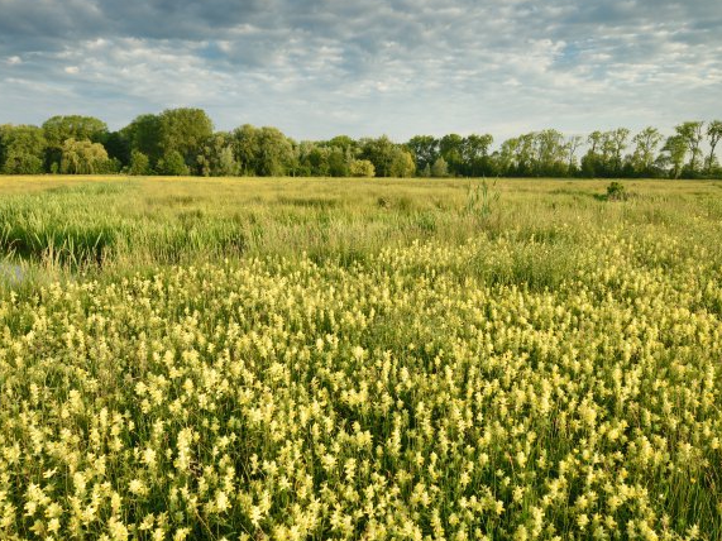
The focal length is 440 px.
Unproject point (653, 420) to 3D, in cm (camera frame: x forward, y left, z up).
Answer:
(288, -191, -97)

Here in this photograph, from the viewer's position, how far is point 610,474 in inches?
91.1

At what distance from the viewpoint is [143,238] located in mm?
9409

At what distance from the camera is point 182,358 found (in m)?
3.59

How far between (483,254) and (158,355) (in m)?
4.65

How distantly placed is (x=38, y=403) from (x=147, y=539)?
5.03 ft

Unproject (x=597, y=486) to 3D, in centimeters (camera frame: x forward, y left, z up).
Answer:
(233, -124, -112)

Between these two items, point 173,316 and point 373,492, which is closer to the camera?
point 373,492

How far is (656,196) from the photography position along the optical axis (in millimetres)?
17342

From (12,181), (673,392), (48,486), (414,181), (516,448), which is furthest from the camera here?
(414,181)

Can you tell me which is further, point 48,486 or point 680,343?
point 680,343

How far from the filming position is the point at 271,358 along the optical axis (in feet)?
11.8

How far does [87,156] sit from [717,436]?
88417 mm

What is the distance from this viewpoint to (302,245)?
7.77 meters

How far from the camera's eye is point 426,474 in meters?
2.41

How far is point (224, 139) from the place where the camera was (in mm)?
79402

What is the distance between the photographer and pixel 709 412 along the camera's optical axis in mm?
2930

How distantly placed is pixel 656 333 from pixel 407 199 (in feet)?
52.8

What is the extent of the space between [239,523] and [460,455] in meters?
1.18

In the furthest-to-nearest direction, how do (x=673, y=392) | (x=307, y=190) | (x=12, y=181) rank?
(x=12, y=181), (x=307, y=190), (x=673, y=392)

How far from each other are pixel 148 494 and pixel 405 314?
2640 millimetres

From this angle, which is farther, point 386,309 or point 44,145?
point 44,145

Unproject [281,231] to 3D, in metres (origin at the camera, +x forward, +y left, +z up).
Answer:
(8.95, 1.59, 0.78)
